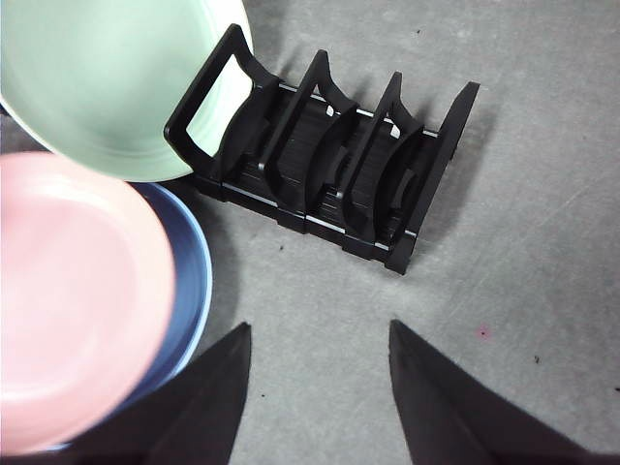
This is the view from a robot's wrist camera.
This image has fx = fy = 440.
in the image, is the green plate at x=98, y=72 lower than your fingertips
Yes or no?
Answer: No
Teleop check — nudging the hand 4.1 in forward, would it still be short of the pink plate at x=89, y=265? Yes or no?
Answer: Yes
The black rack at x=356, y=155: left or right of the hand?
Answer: Right
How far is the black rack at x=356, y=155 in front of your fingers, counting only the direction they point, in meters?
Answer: 0.169 m
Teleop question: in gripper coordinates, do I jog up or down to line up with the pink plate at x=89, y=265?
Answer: Down
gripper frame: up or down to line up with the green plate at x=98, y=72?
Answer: Up
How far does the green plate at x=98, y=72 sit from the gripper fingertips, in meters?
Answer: 0.285 m
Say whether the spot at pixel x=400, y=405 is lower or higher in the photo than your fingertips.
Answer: Lower
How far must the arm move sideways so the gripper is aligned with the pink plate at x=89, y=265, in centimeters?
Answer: Left 17.8 cm
